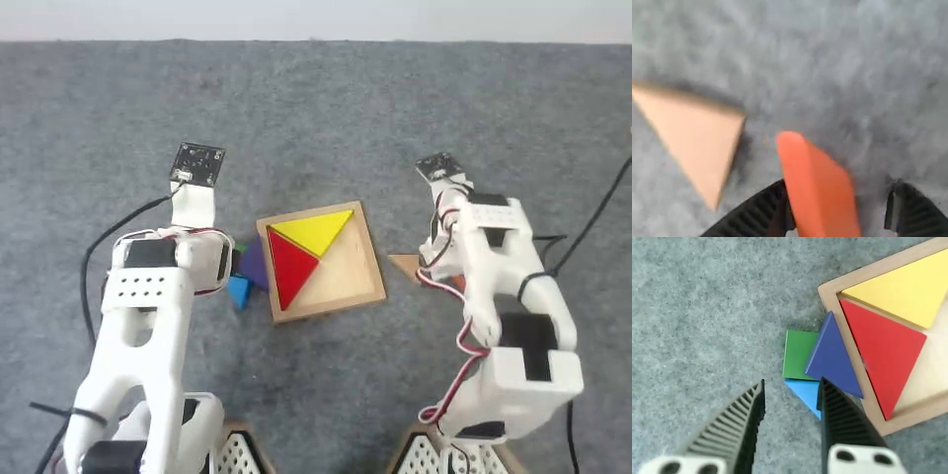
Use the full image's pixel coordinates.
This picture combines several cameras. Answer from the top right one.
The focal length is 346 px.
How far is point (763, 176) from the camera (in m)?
0.12
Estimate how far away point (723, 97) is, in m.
0.11
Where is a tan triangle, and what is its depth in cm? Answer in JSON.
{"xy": [687, 134], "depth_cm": 10.4}
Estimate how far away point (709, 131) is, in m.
0.10
